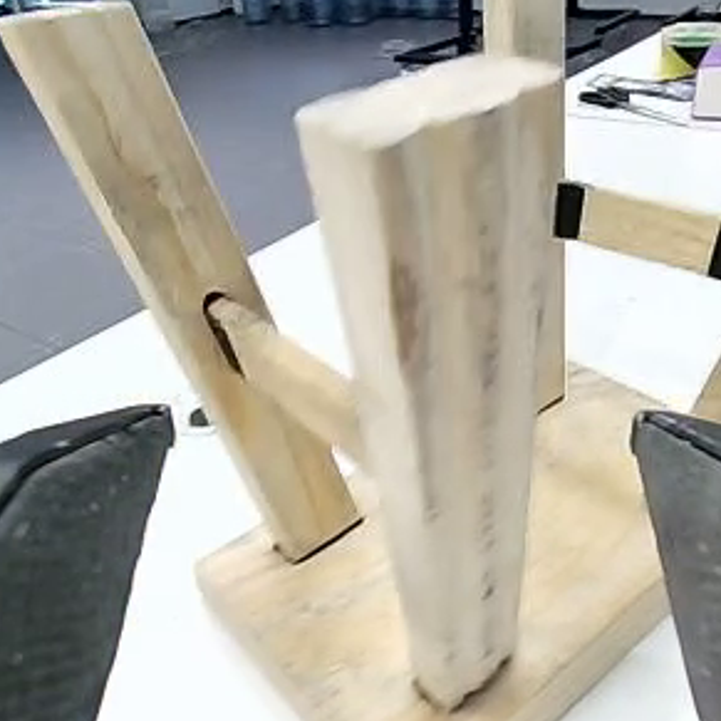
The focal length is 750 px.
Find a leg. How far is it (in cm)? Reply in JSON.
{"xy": [85, 63], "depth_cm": 18.5}
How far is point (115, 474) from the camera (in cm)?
8.5
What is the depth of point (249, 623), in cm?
26.8
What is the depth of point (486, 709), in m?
0.227
